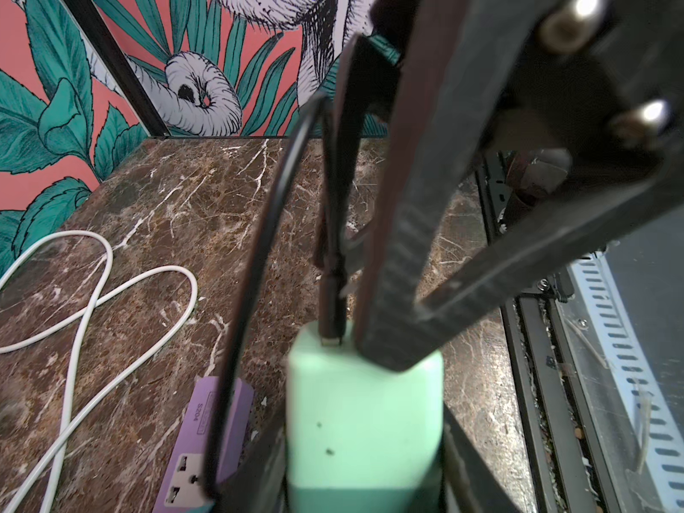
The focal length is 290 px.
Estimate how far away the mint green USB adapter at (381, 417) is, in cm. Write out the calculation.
Real span ~ 3.9 cm
Opposite edges: (286, 417), (442, 418)
Apparent span = sqrt((442 - 286)**2 + (418 - 417)**2) = 156 px
Distance = focal length * real span / apparent span = 290 * 3.9 / 156 = 7.2 cm
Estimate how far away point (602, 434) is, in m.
0.26
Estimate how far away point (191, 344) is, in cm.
34.7
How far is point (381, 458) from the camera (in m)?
0.07
